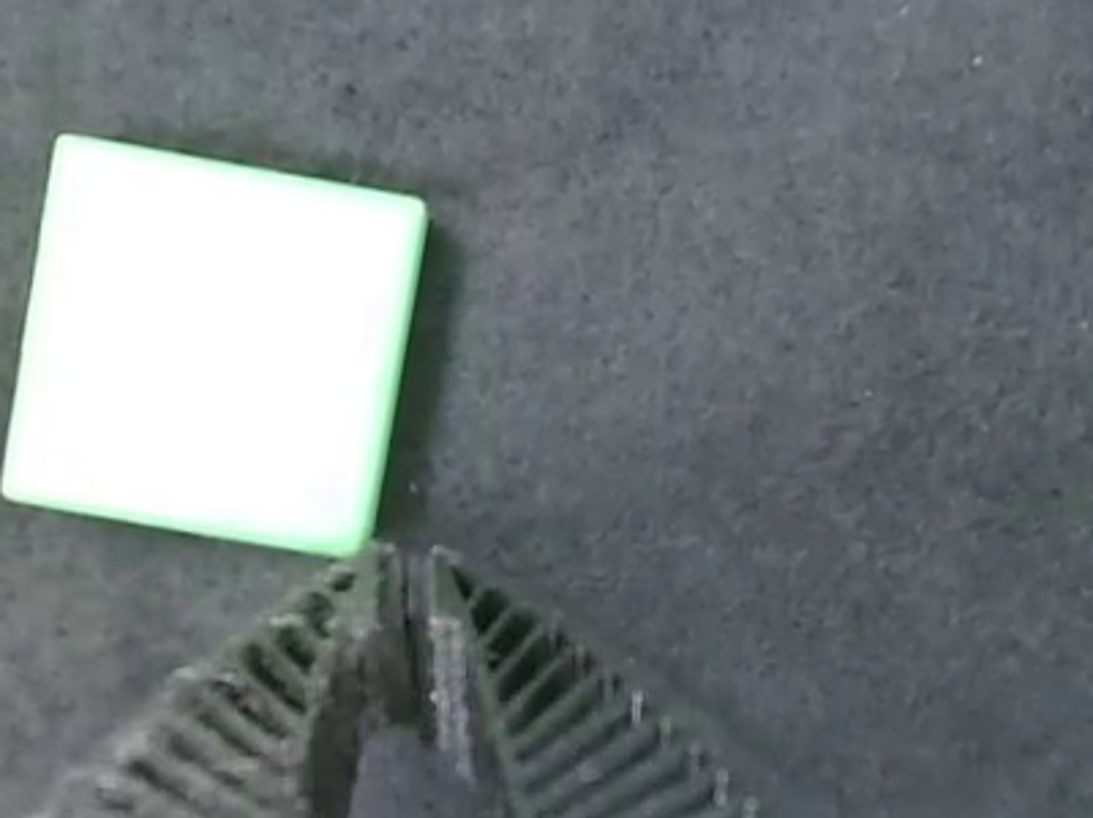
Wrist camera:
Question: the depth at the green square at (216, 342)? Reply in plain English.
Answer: The camera is separated from the green square at (216, 342) by 12.0 centimeters.

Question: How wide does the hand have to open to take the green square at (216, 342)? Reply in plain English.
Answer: The green square at (216, 342) is roughly 3.6 centimeters across.

